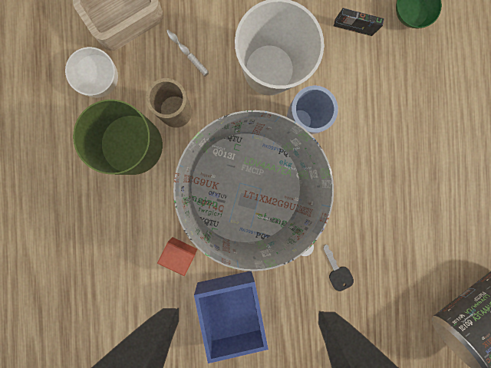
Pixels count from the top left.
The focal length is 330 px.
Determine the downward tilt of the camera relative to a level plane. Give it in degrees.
86
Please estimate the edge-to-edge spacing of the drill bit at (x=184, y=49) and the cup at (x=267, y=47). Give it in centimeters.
4.1
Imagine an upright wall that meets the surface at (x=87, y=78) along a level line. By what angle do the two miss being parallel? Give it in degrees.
90
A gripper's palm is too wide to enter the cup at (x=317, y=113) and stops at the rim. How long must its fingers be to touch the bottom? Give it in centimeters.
6.5
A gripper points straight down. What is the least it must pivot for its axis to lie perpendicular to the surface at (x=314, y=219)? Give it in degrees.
90
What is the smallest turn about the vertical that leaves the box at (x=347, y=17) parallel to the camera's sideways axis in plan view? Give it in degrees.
13
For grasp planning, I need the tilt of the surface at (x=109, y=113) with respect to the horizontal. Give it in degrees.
89
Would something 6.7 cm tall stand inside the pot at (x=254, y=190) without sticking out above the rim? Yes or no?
yes
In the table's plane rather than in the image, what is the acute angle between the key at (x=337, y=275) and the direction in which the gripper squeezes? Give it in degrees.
63
